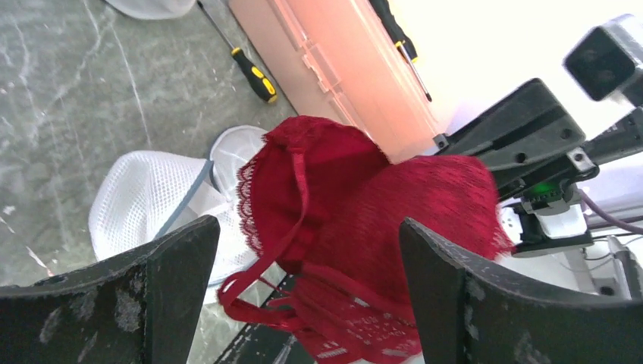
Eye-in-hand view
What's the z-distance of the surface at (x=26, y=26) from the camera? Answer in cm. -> 35 cm
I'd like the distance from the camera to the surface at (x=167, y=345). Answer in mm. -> 101 mm
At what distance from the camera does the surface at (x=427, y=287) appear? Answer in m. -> 0.11 m
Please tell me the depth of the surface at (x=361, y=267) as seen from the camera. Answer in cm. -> 18 cm
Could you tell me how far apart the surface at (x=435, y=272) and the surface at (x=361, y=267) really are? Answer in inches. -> 3 in
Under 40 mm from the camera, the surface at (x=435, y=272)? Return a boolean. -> false
